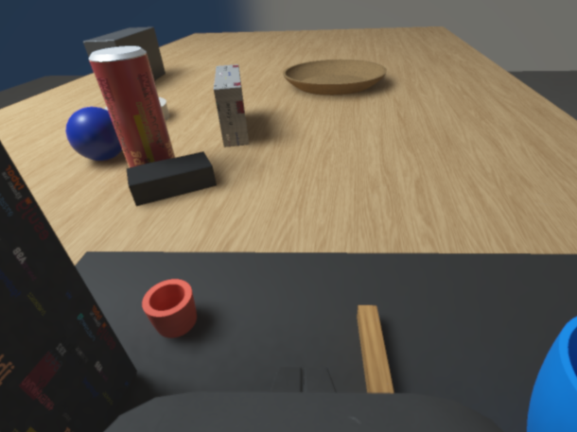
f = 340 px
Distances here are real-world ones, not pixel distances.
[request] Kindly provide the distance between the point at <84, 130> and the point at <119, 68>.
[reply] 119 millimeters.
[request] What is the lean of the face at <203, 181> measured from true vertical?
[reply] 0 degrees.
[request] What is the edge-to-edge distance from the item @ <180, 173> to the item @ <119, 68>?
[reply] 4 millimeters.
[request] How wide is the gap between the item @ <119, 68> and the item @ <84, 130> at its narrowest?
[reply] 32 millimeters.
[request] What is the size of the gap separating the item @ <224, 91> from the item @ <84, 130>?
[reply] 121 millimeters.
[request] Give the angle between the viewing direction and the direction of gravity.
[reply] 54 degrees.
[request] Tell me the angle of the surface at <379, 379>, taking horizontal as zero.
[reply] 0 degrees.
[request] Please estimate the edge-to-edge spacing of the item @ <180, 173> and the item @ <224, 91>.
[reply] 65 millimeters.
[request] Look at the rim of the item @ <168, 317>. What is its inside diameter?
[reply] 22 millimeters.
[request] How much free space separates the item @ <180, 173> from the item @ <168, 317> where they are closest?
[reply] 152 millimeters.
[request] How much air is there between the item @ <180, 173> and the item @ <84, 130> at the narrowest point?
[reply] 74 millimeters.
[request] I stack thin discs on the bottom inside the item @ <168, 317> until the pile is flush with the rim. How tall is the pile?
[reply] 21 millimeters.
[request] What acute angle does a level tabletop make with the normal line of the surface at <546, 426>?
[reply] 8 degrees.
